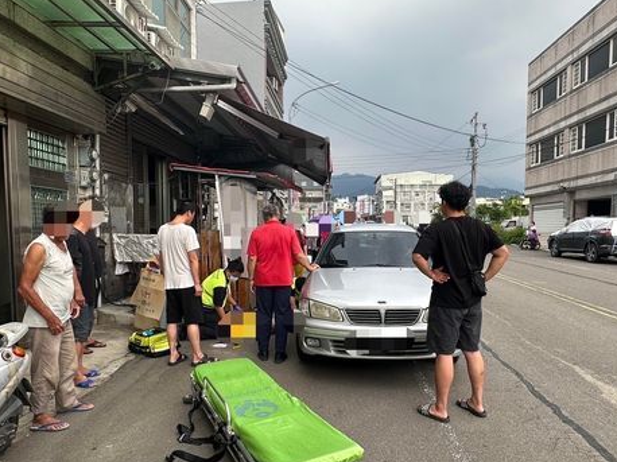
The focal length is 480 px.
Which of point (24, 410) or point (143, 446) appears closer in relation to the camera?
point (143, 446)

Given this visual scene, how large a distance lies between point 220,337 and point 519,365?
12.6 feet

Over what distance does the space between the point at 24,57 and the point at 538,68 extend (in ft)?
120

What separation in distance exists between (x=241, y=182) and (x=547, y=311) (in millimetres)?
6260

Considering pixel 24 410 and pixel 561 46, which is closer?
pixel 24 410

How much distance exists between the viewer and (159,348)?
5.83 meters

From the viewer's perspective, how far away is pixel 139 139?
10378 millimetres

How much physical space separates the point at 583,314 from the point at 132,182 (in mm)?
8856

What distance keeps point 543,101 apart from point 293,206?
20.7m

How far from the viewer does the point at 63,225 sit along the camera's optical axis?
12.8ft

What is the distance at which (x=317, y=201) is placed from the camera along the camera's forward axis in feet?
122

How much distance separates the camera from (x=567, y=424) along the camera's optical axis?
3.71m

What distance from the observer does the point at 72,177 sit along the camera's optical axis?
772 centimetres

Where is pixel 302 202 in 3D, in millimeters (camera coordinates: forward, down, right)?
(35058, -2015, -416)

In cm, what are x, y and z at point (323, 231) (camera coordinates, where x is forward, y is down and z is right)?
(1468, 1, 48)

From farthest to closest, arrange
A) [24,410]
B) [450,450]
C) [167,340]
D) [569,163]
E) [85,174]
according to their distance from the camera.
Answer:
[569,163] > [85,174] > [167,340] > [24,410] > [450,450]

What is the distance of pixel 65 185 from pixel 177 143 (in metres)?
5.39

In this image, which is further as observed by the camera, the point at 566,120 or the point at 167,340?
the point at 566,120

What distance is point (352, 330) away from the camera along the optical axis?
449 centimetres

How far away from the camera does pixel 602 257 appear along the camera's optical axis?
737 inches

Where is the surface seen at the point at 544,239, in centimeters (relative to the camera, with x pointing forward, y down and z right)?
(3449, 60, 1722)

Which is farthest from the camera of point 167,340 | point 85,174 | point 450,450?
point 85,174

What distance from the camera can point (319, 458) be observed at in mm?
2589
